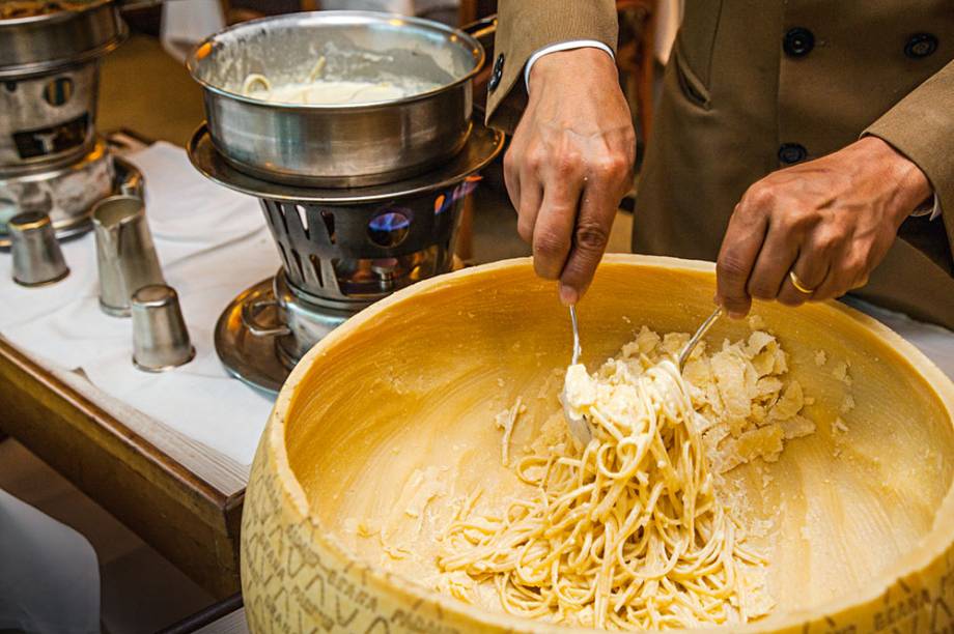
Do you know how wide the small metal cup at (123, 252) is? 0.2 ft.
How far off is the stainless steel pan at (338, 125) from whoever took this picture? 4.0 ft.
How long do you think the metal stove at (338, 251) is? 1.0 ft.
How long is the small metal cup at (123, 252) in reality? 0.4 ft.
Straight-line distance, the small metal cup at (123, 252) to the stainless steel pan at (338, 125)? 1.1 ft.
